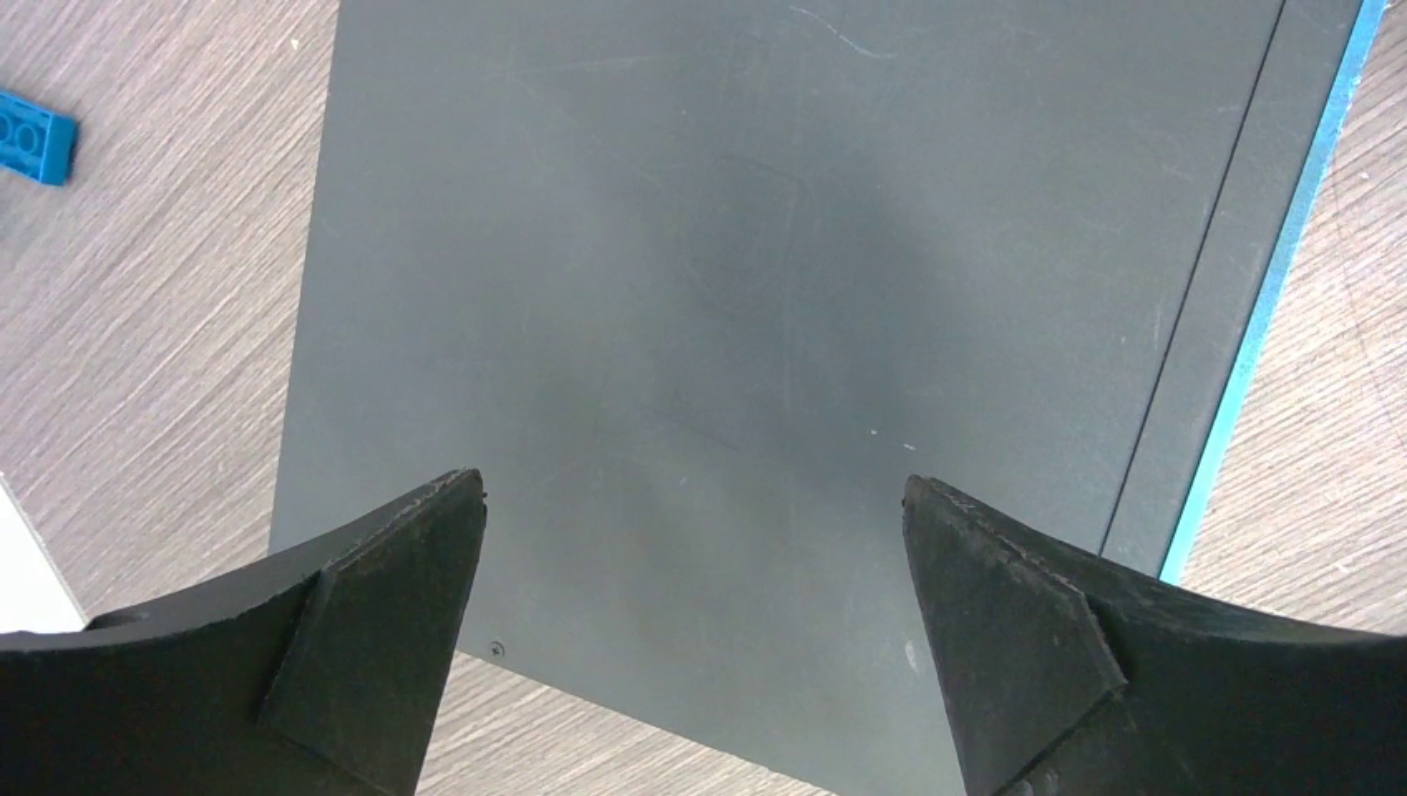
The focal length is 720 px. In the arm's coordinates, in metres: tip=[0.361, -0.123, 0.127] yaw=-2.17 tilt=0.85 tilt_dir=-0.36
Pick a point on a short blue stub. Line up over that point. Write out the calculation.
Short blue stub: at (37, 131)
Going straight down, the gripper lands at: (755, 450)
Offset right in the image ≈ -0.333 m
Offset up in the image ≈ 0.131 m
Image right, in the arm's axes = (cos(yaw), sin(yaw)) = (cos(-2.17), sin(-2.17)) = (-0.564, -0.826)
Image up, in the arm's axes = (-sin(yaw), cos(yaw)) = (0.826, -0.564)
Move = offset right × image right + offset up × image up = -0.333 × (-0.564, -0.826) + 0.131 × (0.826, -0.564) = (0.296, 0.201) m
New position = tip + move = (0.361, -0.123) + (0.296, 0.201) = (0.657, 0.078) m
Length of the move = √(0.296² + 0.201²) = 0.358 m
Lined up before moving (within 0.02 m)? 0.358 ≥ 0.02, so no
